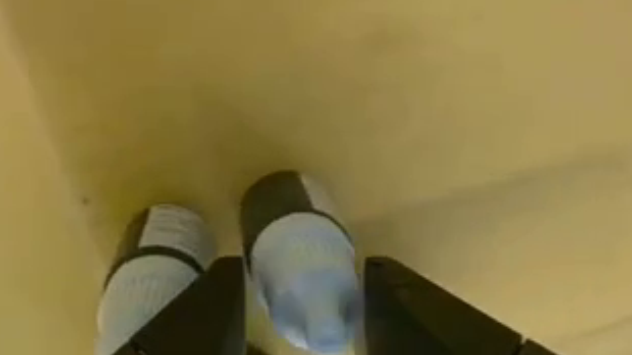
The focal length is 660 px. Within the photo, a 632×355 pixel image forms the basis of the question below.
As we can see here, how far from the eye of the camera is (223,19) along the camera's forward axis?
12.4 cm

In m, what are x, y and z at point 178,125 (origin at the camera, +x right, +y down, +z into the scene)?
(-0.027, -0.010, 0.129)

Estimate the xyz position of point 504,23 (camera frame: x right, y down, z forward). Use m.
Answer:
(0.037, -0.030, 0.135)

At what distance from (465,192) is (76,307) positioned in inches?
3.41

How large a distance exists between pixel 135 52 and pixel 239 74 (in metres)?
0.02

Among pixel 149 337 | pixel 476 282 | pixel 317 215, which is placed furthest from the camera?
pixel 476 282

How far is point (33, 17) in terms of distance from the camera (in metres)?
0.12

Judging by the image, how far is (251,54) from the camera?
0.13 metres

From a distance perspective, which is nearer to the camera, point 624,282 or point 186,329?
point 186,329

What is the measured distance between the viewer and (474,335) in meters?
0.08

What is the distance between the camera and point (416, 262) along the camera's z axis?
14.8 centimetres

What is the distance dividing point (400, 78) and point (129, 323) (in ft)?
0.23

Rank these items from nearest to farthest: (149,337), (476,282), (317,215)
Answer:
(149,337), (317,215), (476,282)

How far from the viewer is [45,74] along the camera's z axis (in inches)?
4.77

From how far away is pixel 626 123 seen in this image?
14.7cm

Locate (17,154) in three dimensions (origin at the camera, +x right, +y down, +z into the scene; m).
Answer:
(-0.058, -0.005, 0.124)

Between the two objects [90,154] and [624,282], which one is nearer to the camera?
[90,154]

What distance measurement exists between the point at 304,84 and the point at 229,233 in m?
0.04

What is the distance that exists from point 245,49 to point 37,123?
43 mm

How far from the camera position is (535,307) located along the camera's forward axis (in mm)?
157

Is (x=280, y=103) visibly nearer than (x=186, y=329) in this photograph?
No

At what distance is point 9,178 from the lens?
0.13 meters
